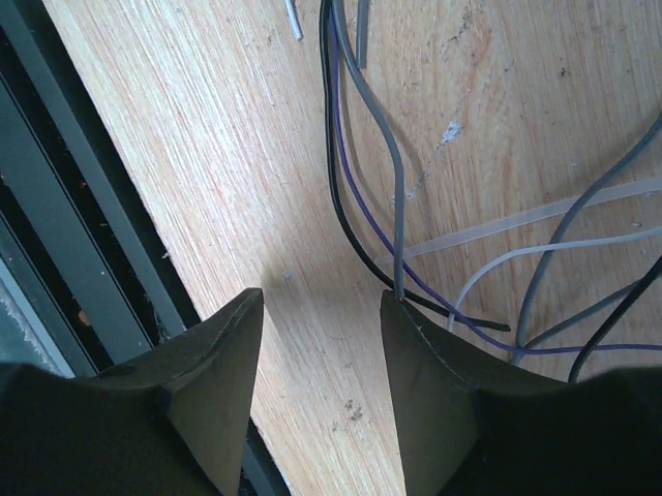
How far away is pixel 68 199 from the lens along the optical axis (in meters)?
0.151

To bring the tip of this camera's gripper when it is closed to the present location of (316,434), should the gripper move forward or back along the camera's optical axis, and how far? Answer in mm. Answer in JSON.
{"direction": "forward", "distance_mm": 29}

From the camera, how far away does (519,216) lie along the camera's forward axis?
145 millimetres

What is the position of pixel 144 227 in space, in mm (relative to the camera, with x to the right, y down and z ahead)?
(-73, -9, 156)

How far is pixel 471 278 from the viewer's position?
0.502 ft

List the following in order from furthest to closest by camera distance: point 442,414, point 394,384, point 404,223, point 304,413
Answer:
point 304,413
point 404,223
point 394,384
point 442,414

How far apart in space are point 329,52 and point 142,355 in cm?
10.7

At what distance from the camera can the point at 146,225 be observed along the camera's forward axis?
0.512ft

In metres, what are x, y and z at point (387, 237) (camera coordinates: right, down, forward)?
(0.020, -0.005, 0.150)

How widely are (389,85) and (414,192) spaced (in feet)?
0.123

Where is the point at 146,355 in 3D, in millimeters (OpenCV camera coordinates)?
(-39, 22, 85)

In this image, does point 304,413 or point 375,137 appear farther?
point 304,413

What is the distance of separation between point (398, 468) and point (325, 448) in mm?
34

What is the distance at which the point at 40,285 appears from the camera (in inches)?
6.34

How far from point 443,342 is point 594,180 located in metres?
0.091

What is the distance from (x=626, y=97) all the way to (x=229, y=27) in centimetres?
13.3

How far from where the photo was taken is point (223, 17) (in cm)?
13.2

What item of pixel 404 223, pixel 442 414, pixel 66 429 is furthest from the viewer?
pixel 404 223

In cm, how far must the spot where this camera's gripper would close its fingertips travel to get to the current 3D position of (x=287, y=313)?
2.0

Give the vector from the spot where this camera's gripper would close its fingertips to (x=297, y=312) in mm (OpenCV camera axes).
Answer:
(-9, 7, 13)

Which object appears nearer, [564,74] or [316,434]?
[564,74]

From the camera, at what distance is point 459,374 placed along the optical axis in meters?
0.075

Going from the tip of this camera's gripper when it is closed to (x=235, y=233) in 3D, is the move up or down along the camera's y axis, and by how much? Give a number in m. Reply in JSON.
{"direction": "up", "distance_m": 0.025}

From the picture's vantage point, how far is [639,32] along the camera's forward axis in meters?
0.126

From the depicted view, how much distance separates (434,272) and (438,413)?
82 mm

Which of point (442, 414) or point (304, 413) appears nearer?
point (442, 414)

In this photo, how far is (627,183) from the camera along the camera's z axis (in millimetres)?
139
